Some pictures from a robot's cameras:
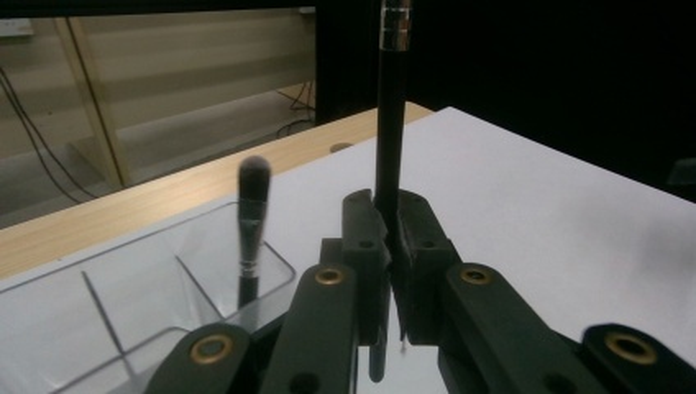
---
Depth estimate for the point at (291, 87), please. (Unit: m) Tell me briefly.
Somewhere near 2.09 meters.
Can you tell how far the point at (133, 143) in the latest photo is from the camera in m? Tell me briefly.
Roughly 1.61 meters.
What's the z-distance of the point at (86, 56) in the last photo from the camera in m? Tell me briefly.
About 1.11 meters from the camera.
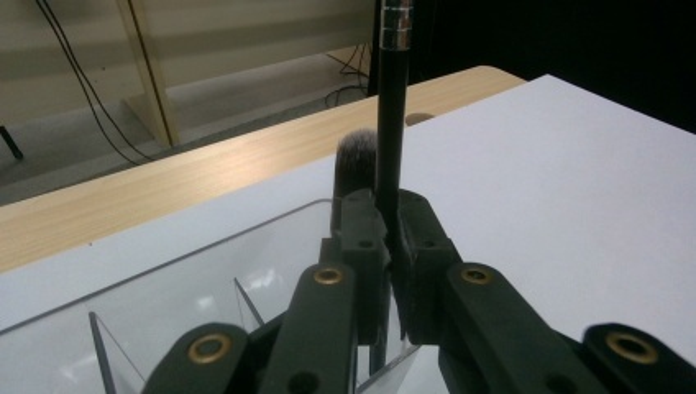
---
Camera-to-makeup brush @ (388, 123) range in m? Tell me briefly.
0.09 meters from the camera.
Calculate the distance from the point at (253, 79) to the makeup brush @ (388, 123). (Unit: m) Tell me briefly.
Close to 1.92 meters.
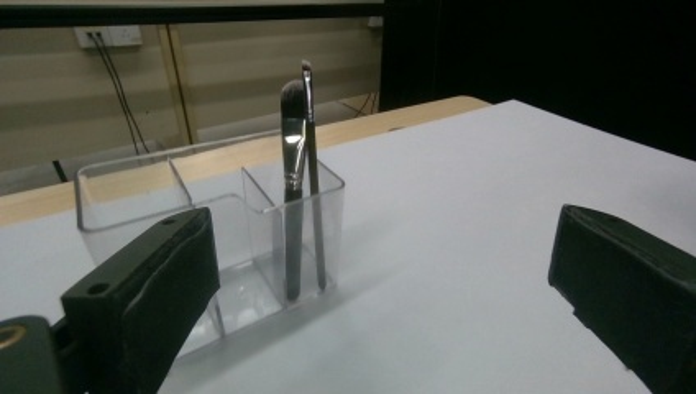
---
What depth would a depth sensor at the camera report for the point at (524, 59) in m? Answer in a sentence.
The camera is 1.11 meters from the point at (524, 59).
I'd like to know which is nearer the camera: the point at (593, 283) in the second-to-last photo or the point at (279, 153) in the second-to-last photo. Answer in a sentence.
It's the point at (593, 283) in the second-to-last photo.
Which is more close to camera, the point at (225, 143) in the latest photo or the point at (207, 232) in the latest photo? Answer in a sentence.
The point at (207, 232) in the latest photo is nearer.
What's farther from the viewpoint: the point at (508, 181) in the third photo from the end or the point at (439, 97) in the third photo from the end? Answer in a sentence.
I'd go with the point at (439, 97) in the third photo from the end.
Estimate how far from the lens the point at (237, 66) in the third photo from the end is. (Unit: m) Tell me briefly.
About 1.53 meters.
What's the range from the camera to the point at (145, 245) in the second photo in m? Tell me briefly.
Approximately 0.23 meters.
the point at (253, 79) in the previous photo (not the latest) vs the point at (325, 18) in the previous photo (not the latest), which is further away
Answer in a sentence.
The farther one is the point at (253, 79) in the previous photo (not the latest).
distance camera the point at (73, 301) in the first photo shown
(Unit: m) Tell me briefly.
Somewhere near 0.16 meters.
